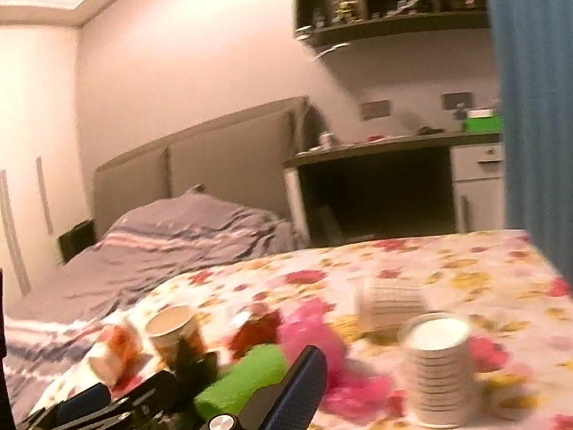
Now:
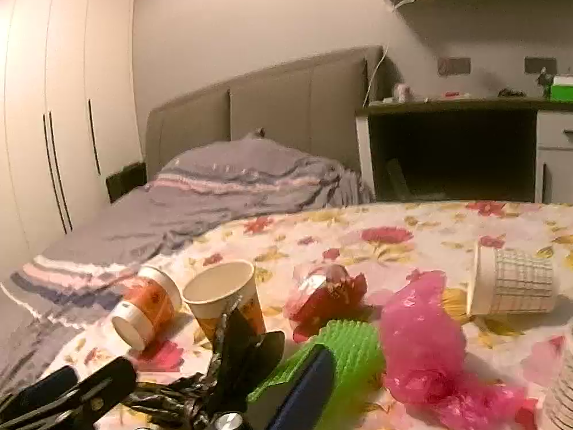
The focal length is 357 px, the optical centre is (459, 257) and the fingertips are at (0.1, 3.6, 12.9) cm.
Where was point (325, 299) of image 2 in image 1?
[251, 330]
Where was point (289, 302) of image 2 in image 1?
[225, 335]
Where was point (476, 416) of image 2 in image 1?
[353, 401]
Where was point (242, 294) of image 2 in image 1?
[187, 327]
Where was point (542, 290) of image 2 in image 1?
[412, 306]
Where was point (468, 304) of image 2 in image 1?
[359, 325]
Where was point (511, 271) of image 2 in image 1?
[383, 294]
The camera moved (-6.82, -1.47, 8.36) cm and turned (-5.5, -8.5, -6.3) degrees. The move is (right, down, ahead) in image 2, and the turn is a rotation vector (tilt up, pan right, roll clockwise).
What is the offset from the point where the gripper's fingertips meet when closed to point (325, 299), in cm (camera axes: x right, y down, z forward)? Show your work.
In image 1: (251, 330)
Lens distortion: too large to triangulate
Estimated depth ~ 30.7 cm
Right of the camera ~ -12.2 cm
Down from the camera ~ 3.8 cm
Offset = (right, down, depth) - fingertips = (-12.2, 3.8, 30.7) - (0.1, 3.6, 12.9) = (-12.3, 0.2, 17.8) cm
Between the fingers? no
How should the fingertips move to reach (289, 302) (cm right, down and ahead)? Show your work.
In image 1: (225, 335)
Lens distortion: too large to triangulate
Estimated depth ~ 31.8 cm
Right of the camera ~ -16.6 cm
Down from the camera ~ 4.4 cm
Offset = (right, down, depth) - fingertips = (-16.6, 4.4, 31.8) - (0.1, 3.6, 12.9) = (-16.7, 0.8, 18.9) cm
Between the fingers? no
